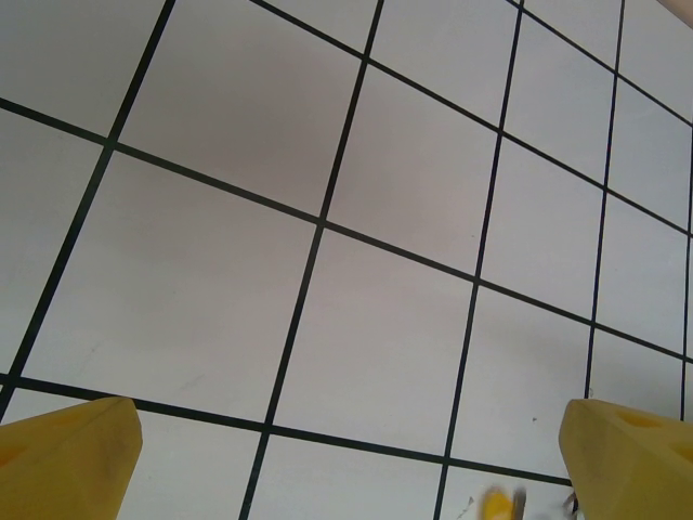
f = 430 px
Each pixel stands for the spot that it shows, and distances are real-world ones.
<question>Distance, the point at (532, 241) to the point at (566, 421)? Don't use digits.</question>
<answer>Eight inches.</answer>
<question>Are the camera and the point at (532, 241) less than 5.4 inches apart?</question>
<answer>No.</answer>
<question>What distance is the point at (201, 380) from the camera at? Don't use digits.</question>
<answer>Seven inches.</answer>
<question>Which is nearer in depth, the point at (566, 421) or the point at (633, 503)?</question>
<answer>The point at (633, 503).</answer>
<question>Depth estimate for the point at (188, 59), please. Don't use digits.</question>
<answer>Eight inches.</answer>
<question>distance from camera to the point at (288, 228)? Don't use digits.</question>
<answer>Eight inches.</answer>
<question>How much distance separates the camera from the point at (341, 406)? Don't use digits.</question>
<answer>Eight inches.</answer>
